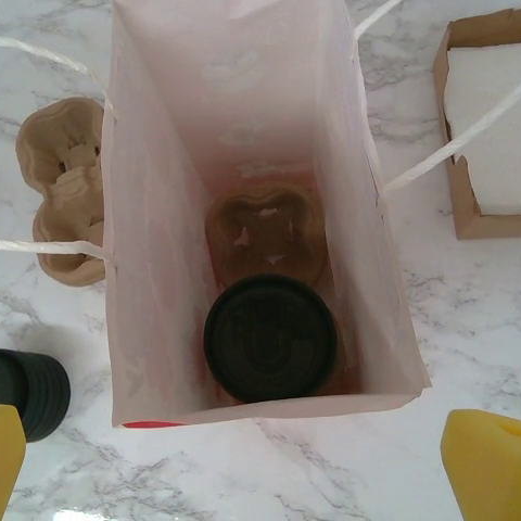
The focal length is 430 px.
Starting from the centre of the picture, which direction leads away from the printed white paper bag near (160, 217), left or right? Answer in JSON.

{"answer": "right"}

Reading the picture upward from its lower edge, which comes last, the brown cardboard carrier or the black-lidded paper takeout coffee? Answer in JSON.

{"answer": "the brown cardboard carrier"}

If the image is covered over from the bottom upward, is the brown cardboard carrier hidden before the black-lidded paper takeout coffee? Answer in JSON.

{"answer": "no"}

If an ultrasonic sensor beside the lens pinged both, which echo would return first: the black-lidded paper takeout coffee or the brown cardboard carrier? Answer in JSON.

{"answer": "the black-lidded paper takeout coffee"}

